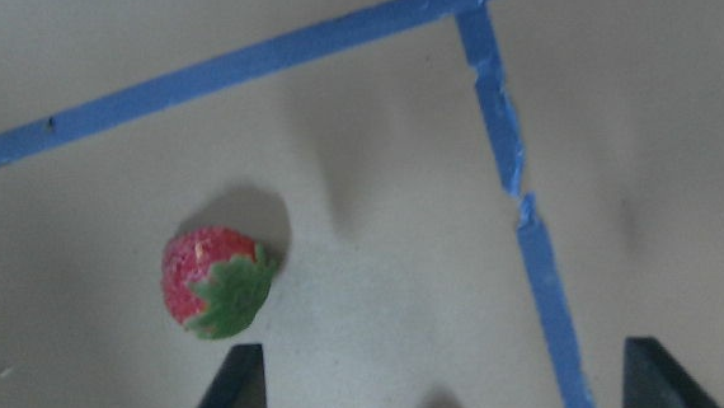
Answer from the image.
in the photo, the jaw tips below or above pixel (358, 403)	Above.
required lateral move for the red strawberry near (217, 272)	Left.
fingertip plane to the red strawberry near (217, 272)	0.006 m.
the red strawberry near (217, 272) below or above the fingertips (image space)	Above.
